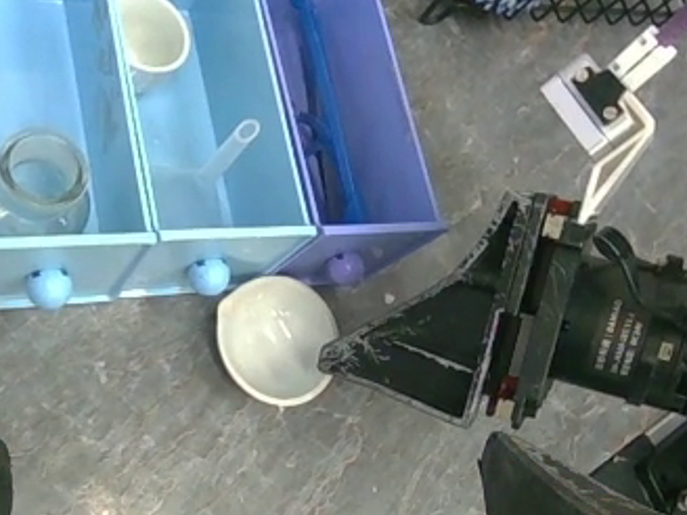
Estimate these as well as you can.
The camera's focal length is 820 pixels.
How far apart are the jaw tips and the smaller white dish near (273, 325)? 264mm
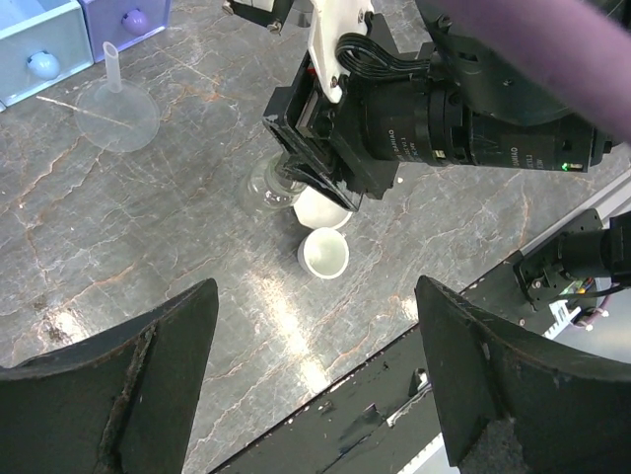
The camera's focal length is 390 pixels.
How far apart are the jaw tips and the purple bin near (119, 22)? 283mm
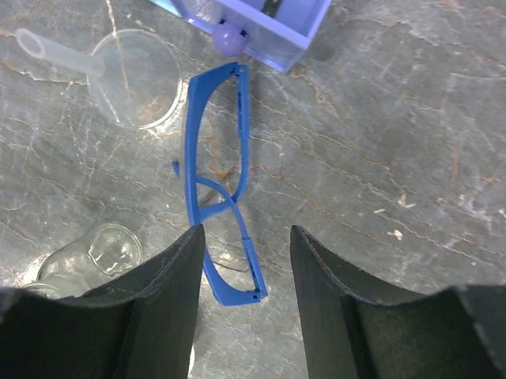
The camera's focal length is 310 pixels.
How far apart are the jaw tips and the purple bin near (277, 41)? 90mm
